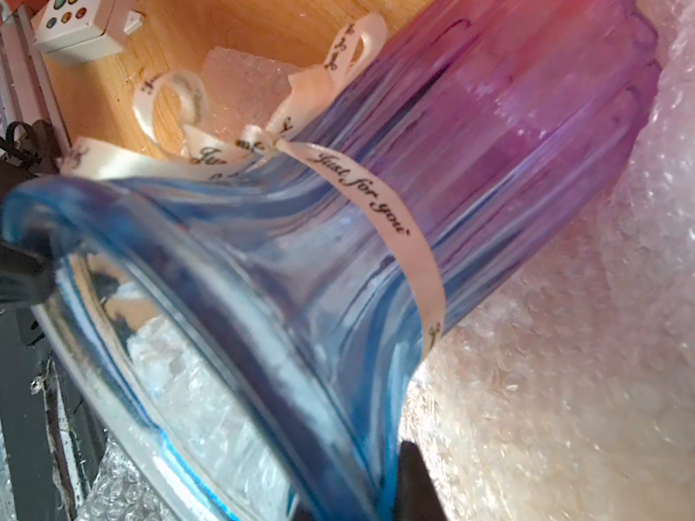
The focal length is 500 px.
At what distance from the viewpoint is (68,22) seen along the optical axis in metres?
0.444

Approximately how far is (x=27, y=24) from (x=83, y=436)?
0.461m

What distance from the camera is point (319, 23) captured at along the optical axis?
0.354 m

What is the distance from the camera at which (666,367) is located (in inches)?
8.27

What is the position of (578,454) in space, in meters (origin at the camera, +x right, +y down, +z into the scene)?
(0.098, 0.075, 0.218)

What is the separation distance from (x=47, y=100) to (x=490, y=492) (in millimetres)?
501

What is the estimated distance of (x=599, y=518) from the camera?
210 millimetres

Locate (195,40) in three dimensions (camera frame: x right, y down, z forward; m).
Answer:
(-0.130, -0.177, 0.412)

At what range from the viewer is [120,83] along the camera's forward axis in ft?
1.449

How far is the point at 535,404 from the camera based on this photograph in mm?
229

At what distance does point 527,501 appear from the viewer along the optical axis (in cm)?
22.2

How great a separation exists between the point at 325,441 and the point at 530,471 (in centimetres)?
17.1

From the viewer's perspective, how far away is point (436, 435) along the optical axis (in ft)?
0.806

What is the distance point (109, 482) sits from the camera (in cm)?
32.0

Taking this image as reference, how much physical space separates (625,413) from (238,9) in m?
0.380

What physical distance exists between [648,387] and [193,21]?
1.361 ft

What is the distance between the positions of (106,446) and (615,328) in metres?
0.297

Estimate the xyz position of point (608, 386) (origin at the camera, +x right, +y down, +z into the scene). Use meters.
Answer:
(0.113, 0.049, 0.218)
